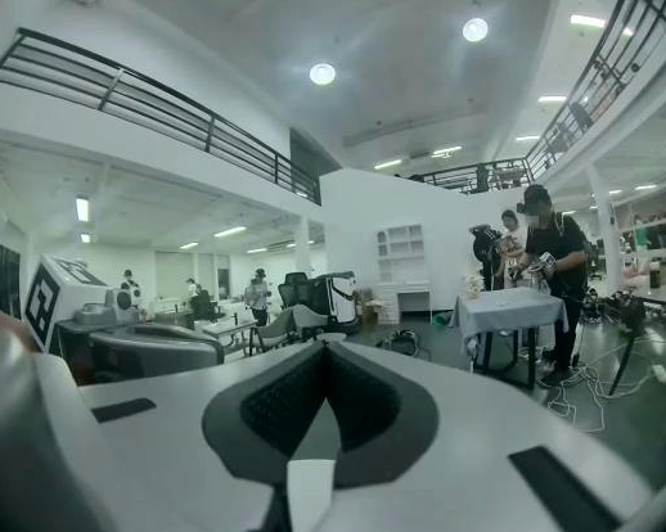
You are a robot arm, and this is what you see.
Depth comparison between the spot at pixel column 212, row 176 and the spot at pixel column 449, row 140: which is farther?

the spot at pixel column 449, row 140

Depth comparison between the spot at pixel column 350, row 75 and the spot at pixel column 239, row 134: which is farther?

the spot at pixel column 350, row 75

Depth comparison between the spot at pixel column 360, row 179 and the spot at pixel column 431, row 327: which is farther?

the spot at pixel column 360, row 179

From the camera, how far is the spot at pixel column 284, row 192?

4.34 m

